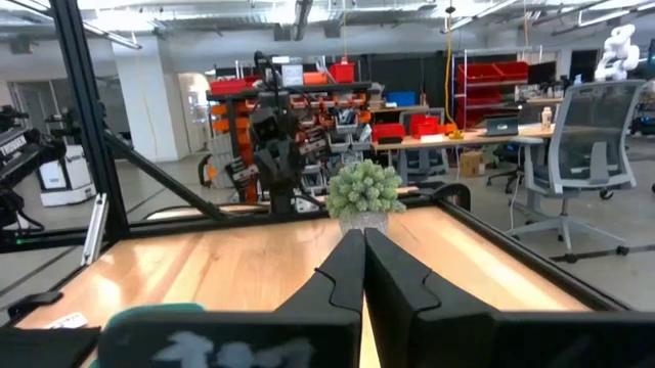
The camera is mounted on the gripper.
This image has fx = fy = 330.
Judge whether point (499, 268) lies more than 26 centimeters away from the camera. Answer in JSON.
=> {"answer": true}
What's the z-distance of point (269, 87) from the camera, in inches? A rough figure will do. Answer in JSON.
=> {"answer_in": 85}
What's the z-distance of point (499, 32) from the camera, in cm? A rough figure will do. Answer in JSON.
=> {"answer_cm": 464}
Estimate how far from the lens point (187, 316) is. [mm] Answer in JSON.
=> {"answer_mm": 34}
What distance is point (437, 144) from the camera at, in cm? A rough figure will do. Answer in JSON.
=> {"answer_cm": 228}
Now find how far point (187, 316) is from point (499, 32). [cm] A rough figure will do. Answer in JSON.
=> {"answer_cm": 564}
